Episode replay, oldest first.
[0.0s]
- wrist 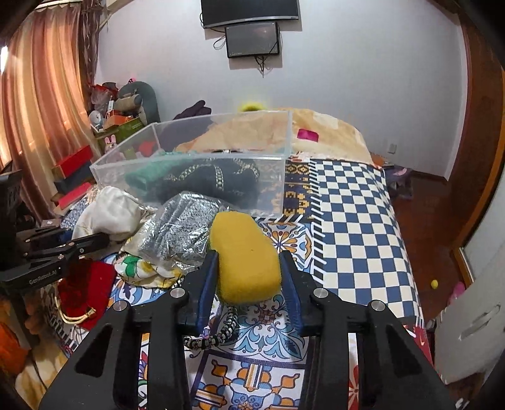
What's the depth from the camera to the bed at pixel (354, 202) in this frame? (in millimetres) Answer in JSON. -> {"value_mm": 204}
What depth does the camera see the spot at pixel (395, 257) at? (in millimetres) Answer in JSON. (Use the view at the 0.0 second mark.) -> {"value_mm": 142}
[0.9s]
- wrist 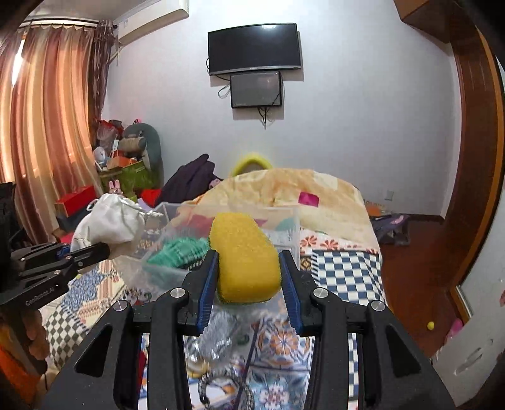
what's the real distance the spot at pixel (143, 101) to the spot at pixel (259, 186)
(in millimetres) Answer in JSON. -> {"value_mm": 1621}
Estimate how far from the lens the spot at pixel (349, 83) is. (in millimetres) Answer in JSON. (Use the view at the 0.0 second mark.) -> {"value_mm": 1129}
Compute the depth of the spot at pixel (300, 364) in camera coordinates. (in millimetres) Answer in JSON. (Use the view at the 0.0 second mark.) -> {"value_mm": 94}
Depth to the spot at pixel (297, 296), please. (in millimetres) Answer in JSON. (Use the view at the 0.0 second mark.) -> {"value_mm": 74}
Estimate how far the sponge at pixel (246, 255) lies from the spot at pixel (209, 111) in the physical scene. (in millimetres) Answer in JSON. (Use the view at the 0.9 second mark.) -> {"value_mm": 1662}
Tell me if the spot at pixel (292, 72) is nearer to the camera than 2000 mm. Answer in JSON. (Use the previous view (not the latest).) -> {"value": true}
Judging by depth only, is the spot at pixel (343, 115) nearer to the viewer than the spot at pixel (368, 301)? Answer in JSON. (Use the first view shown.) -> {"value": false}
